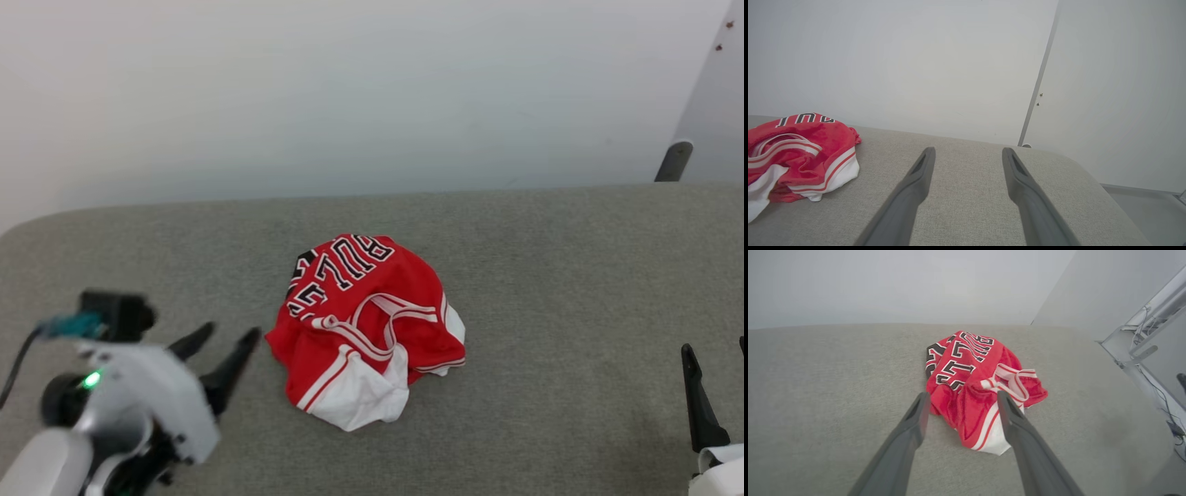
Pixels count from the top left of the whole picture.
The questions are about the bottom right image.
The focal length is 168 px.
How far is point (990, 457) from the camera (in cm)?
24.9
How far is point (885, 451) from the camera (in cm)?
6.3
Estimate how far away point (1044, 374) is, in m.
0.391
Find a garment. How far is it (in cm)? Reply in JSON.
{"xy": [973, 383], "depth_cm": 21.9}
